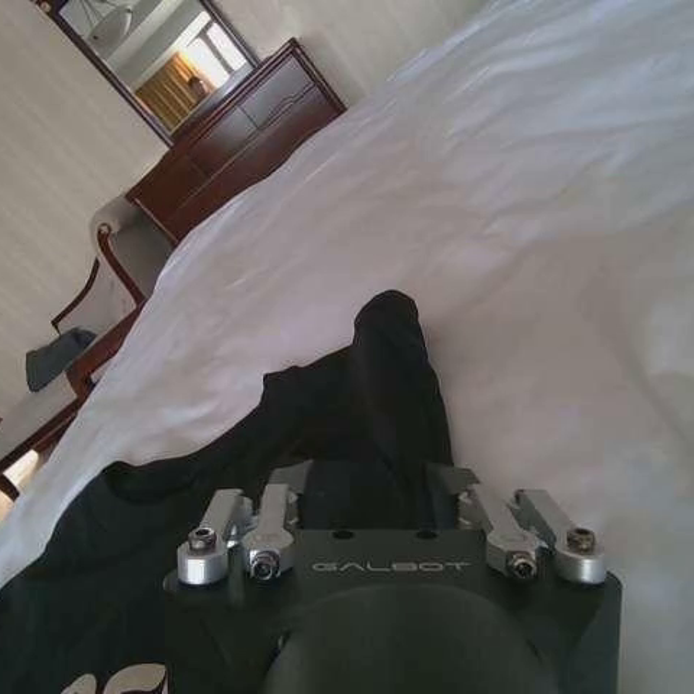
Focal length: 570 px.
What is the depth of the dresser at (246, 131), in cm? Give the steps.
Actual span ≈ 108.9 cm
Endpoints: (146, 212), (320, 74)
Apparent span = √((320 − 146)² + (212 − 74)²) = 222 px
Distance from the camera = focal length × actual span / apparent span = 570 × 108.9 / 222 = 279.6 cm
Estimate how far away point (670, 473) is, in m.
0.183
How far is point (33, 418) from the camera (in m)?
3.097
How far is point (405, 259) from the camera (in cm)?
44.1
